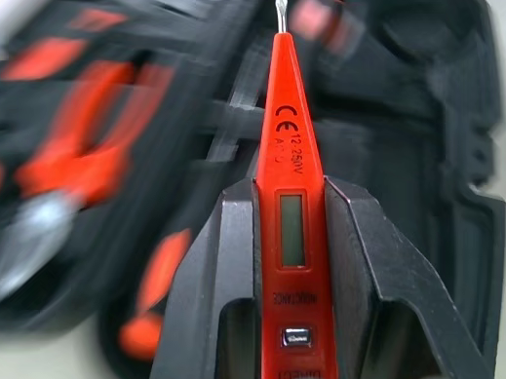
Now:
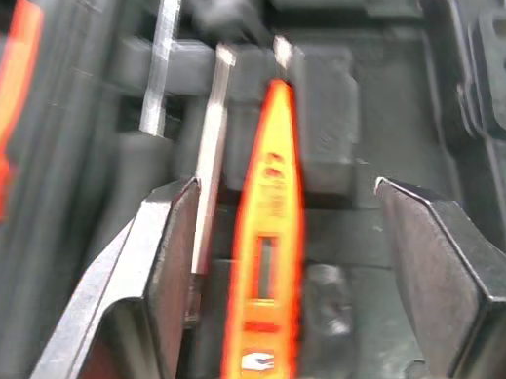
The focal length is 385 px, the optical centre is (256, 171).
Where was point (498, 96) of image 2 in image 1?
[465, 174]
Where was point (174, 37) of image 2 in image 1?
[249, 102]
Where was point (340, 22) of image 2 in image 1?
[367, 110]
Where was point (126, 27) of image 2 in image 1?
[219, 91]
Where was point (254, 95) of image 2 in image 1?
hidden
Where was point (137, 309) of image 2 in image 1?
on the gripper
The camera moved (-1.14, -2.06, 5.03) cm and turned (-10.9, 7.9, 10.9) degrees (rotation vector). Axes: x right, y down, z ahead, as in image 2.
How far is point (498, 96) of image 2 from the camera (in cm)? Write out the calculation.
Same point in image 1: (465, 174)
Lens distortion: small
Corrected for the turn = (465, 174) rotated by (10.9, -7.9, -10.9) degrees = (395, 69)
Parallax in x = 395 - 498 = -103 px
Pixels from centre = 395 - 256 = 139 px
Depth = (focal length * move right - pixels from centre * move ahead) / parallax = (385 * (-1.14) - 139 * 5.03) / (-103) = (-438.9 - 699.17) / (-103) = -1138.07 / (-103) = 11.0 cm
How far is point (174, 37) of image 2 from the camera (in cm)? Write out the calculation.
Same point in image 1: (249, 102)
Lens distortion: small
Corrected for the turn = (249, 102) rotated by (10.9, -7.9, -10.9) degrees = (173, 29)
Parallax in y = 29 - 37 = -8 px, too small to triangulate
Depth by eye: about 13.8 cm
